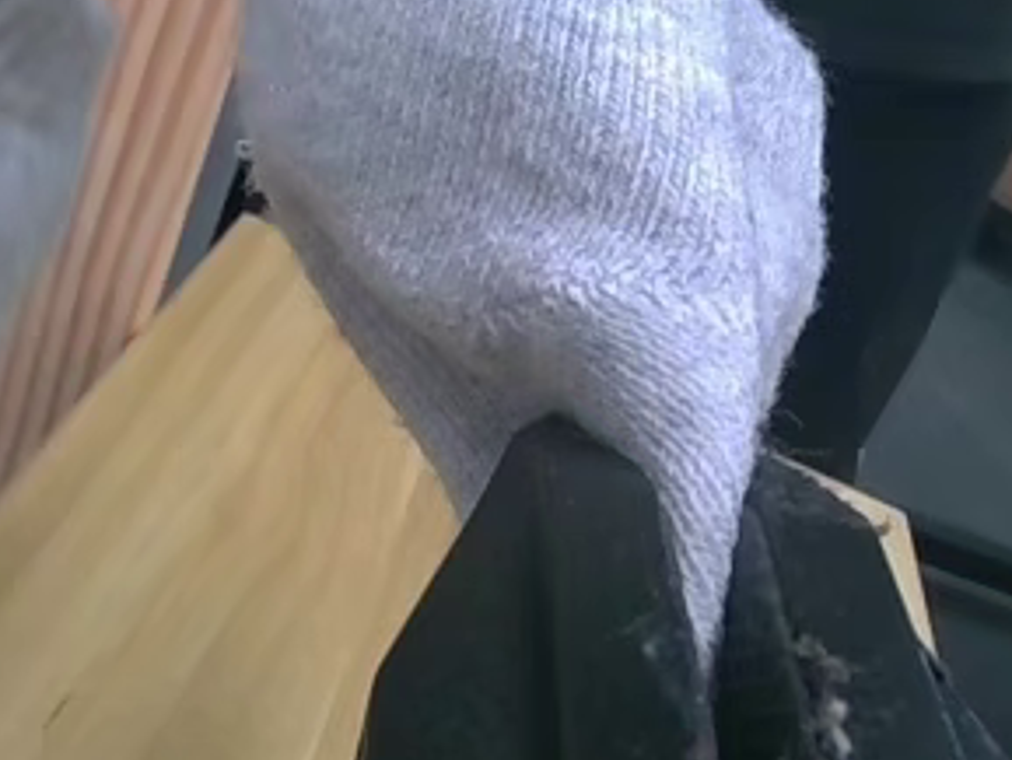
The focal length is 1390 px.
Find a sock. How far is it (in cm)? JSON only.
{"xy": [530, 110], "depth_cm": 8.4}
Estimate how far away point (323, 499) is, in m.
0.434
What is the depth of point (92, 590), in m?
0.367
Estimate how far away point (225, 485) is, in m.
0.426
